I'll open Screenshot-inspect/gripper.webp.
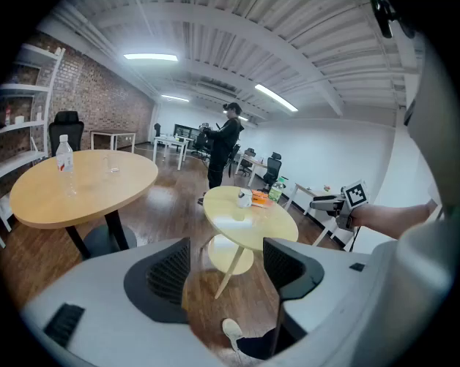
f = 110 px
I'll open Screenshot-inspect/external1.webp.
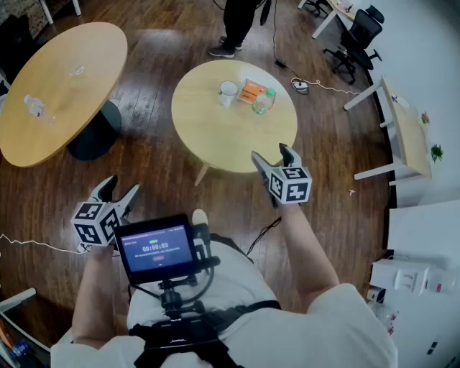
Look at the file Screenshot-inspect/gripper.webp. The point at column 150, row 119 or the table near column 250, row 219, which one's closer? In the depth comparison of the table near column 250, row 219 and the point at column 150, row 119, the closer one is the table near column 250, row 219.
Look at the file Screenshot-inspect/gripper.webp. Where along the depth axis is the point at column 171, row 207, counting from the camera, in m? In camera coordinates, the point at column 171, row 207 has a depth of 1.6 m.
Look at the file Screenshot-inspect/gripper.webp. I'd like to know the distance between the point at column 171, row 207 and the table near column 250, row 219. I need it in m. A string stretched from the point at column 171, row 207 to the table near column 250, row 219 would measure 1.4 m.
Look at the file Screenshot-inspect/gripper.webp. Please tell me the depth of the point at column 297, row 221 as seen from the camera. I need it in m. The point at column 297, row 221 is at a depth of 2.4 m.
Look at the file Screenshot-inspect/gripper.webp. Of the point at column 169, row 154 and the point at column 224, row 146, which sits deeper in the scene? Between the point at column 169, row 154 and the point at column 224, row 146, the greater distance from the camera belongs to the point at column 169, row 154.
